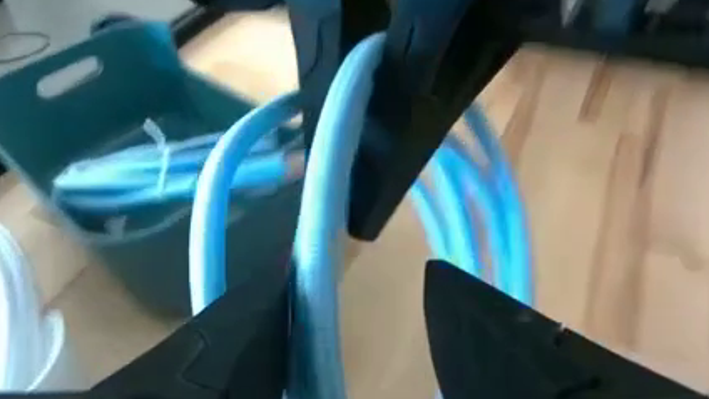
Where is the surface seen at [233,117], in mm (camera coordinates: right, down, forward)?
(-83, -55, 360)

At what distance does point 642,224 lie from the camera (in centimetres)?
32.7

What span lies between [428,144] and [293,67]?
0.368m

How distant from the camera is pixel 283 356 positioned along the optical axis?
0.093 metres

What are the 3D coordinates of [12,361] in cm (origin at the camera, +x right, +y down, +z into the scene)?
(-12.2, 5.8, 18.3)

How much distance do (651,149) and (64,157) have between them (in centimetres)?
39.5

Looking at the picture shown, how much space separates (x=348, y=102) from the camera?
112 mm

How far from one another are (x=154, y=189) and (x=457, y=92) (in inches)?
6.36

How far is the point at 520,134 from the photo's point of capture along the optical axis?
1.289 ft

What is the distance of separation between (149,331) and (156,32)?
205 mm

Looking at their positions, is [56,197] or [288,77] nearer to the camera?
[56,197]

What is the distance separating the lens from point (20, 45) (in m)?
2.511

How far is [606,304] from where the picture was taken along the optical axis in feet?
0.947

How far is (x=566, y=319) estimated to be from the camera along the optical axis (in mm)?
283

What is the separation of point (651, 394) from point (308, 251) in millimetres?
56

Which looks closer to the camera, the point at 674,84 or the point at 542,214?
the point at 542,214

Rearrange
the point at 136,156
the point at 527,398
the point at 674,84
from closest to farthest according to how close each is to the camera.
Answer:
the point at 527,398
the point at 136,156
the point at 674,84

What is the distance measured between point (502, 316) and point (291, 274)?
1.48 inches

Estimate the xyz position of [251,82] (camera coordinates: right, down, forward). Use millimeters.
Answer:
(-89, -101, 460)

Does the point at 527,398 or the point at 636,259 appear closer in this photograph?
the point at 527,398

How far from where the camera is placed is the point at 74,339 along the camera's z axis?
0.925 ft

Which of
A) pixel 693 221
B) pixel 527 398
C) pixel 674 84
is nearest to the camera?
pixel 527 398

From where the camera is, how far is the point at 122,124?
0.376 meters
